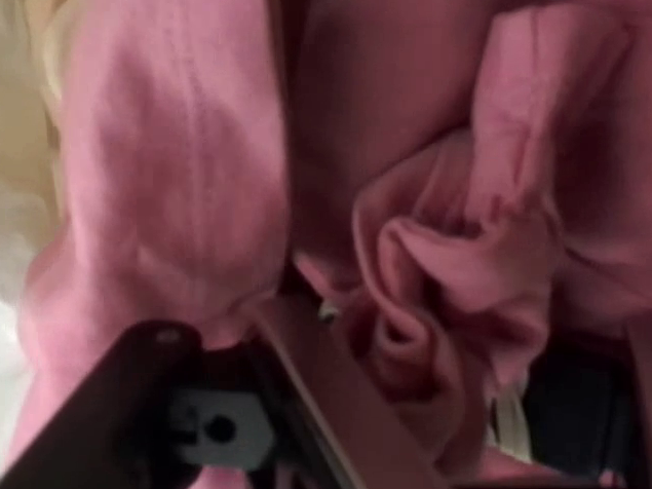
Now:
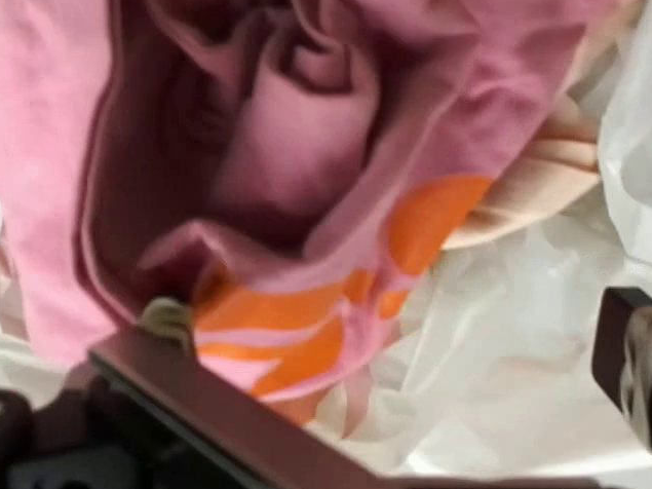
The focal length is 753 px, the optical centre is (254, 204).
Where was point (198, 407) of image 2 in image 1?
on the gripper
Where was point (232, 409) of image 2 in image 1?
on the gripper
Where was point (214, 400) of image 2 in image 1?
on the gripper
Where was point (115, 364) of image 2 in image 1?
on the gripper
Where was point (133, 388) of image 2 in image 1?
on the gripper
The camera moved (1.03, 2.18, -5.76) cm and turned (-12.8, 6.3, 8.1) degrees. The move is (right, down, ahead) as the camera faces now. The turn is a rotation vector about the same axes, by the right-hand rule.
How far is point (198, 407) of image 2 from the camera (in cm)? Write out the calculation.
Same point in image 1: it moves with the camera, so can't triangulate
Estimated depth: about 9.9 cm
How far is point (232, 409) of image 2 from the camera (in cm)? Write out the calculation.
Same point in image 1: it moves with the camera, so can't triangulate
Estimated depth: about 9.9 cm
